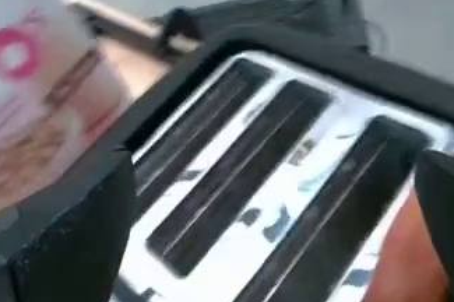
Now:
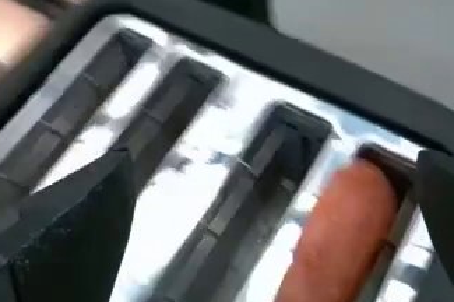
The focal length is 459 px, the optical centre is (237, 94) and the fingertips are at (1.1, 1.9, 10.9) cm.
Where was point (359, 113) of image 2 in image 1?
out of view
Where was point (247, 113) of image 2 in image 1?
[352, 127]
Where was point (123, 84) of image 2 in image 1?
[242, 104]
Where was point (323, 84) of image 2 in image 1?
[422, 100]
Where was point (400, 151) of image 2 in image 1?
out of view
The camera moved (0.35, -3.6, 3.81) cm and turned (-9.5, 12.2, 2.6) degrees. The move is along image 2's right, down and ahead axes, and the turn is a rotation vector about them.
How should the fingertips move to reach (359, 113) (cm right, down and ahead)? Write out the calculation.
In image 1: out of view, so can't triangulate
Depth by eye ≈ 19.7 cm
Right of the camera = (x − centre x) × depth ÷ focal length = (359 − 237) × 19.7 ÷ 459 = 5.2 cm
Down from the camera = (y − centre y) × depth ÷ focal length = (113 − 94) × 19.7 ÷ 459 = 0.8 cm
From the fingertips = (right, down, depth) − fingertips = (5.2, 0.8, 19.7) − (1.1, 1.9, 10.9) = (4.1, -1.1, 8.8) cm
Between the fingers? no
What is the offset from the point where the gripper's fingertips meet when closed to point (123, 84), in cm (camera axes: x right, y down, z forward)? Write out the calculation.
In image 1: (242, 104)
Lens distortion: small
Corrected for the turn = (242, 104) rotated by (9.5, -12.2, -2.6) degrees = (141, 29)
Parallax in y = 29 − 84 = -55 px
Pixels from centre = 29 − 94 = -65 px
Depth = (focal length × move down − pixels from centre × move ahead) ÷ parallax = (459 × (-3.6) − (-65) × 3.81) ÷ (-55) = (-1652.4 − (-247.65)) ÷ (-55) = -1404.75 ÷ (-55) = 25.5 cm
Right of the camera = (x − centre x) × depth ÷ focal length = (123 − 237) × 25.5 ÷ 459 = -6.3 cm
Down from the camera = (y − centre y) × depth ÷ focal length = (84 − 94) × 25.5 ÷ 459 = -0.6 cm
From the fingertips = (right, down, depth) − fingertips = (-6.3, -0.6, 25.5) − (1.1, 1.9, 10.9) = (-7.4, -2.5, 14.6) cm
Between the fingers? no
